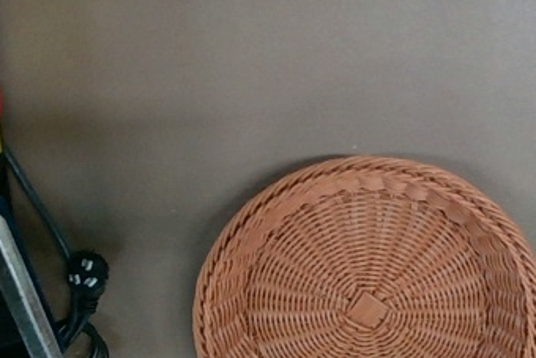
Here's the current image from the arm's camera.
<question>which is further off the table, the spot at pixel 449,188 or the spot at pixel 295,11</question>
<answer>The spot at pixel 449,188 is higher.</answer>
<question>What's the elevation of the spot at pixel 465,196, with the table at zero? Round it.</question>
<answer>Its height is 6 centimetres.</answer>
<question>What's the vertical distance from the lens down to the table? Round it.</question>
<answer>The camera is at 52 centimetres.</answer>
